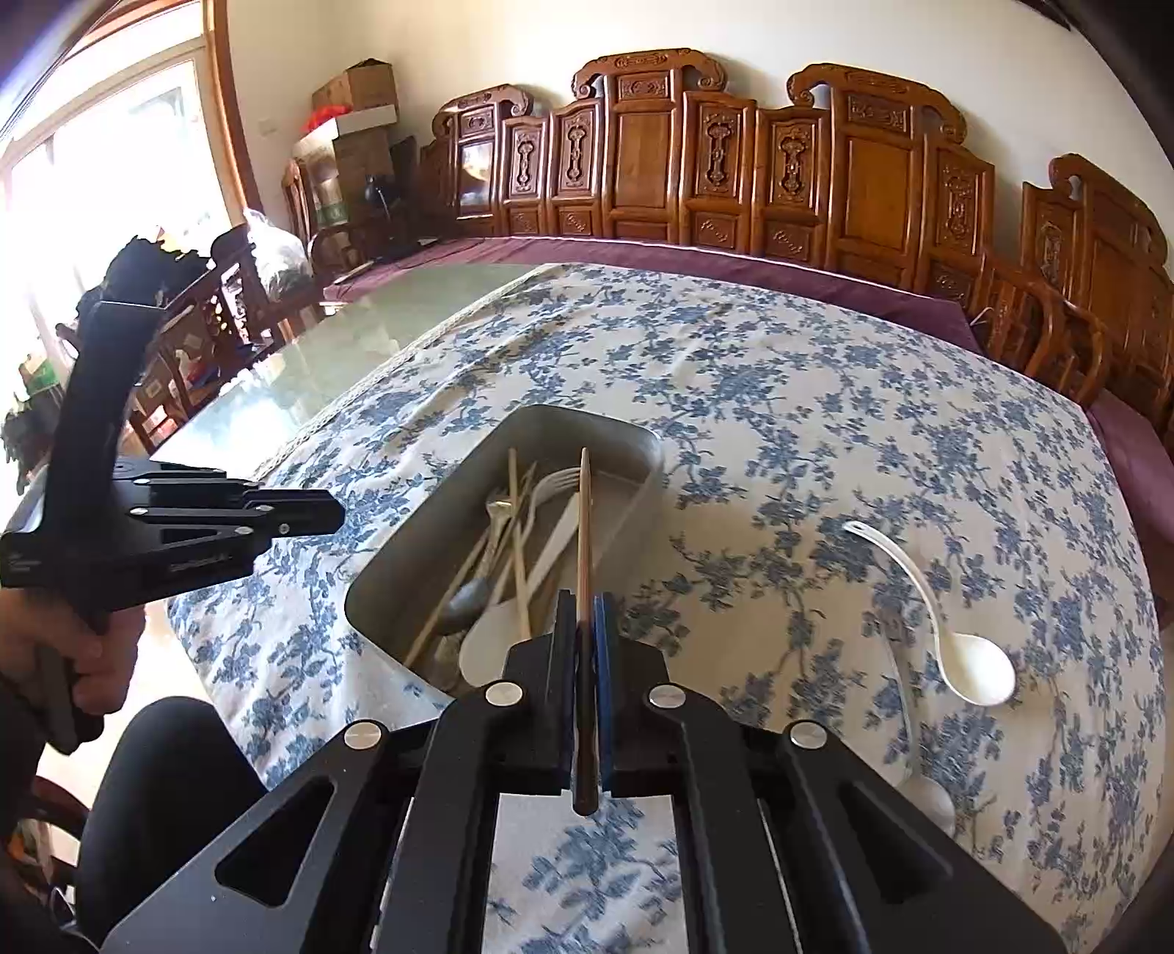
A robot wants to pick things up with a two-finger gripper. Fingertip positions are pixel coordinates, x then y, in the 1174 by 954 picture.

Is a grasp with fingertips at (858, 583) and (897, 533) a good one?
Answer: Yes

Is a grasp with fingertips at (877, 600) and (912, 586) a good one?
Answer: No

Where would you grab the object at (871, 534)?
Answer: [[841, 562], [887, 522]]

